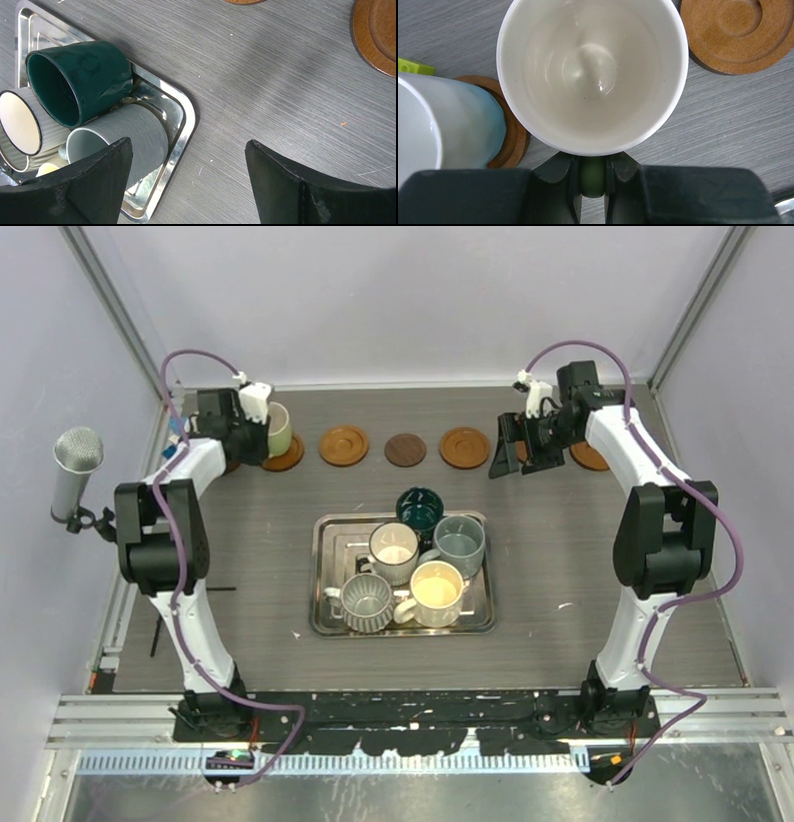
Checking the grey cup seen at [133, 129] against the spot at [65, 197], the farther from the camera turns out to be the grey cup seen at [133, 129].
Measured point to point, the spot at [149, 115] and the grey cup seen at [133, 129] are 36 mm apart.
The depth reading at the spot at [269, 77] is 220 mm.
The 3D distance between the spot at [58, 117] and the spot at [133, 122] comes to 92 mm.
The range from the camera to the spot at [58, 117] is 253 mm.
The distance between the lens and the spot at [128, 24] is 270 mm.
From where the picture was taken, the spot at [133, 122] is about 255 mm away.
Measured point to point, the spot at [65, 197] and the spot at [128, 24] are 248 mm apart.
